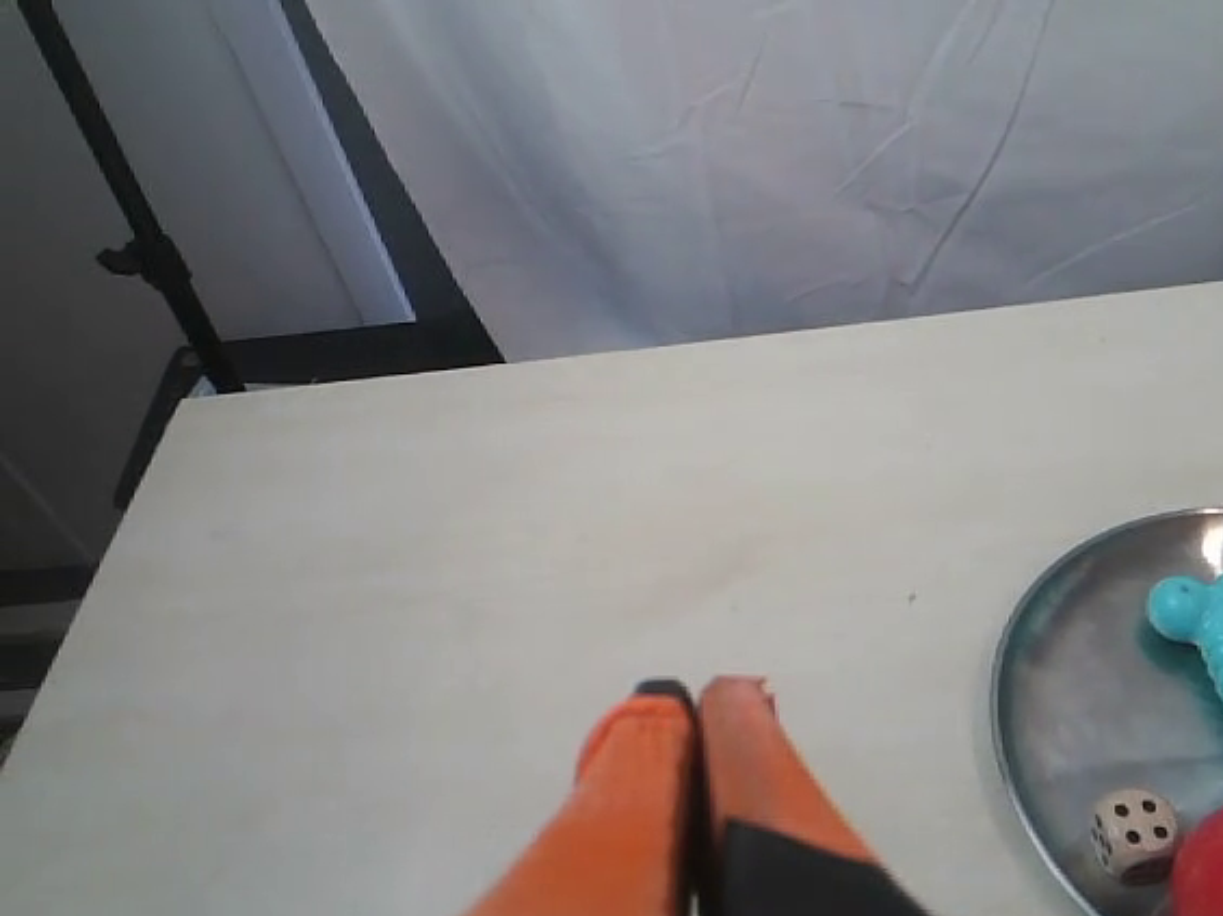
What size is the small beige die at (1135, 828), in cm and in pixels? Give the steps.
True span: about 3.8 cm
Edges: (1135, 789), (1135, 884)
Span in the image = 884 - 789 = 95 px
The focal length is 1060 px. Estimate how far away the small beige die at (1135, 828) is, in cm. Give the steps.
Distance = focal length * true span / span in the image = 1060 * 3.8 / 95 = 42.4 cm
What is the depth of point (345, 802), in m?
0.539
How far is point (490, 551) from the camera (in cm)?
64.2
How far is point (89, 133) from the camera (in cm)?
76.3
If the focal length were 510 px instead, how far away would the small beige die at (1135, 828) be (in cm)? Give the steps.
Distance = focal length * true span / span in the image = 510 * 3.8 / 95 = 20.4 cm
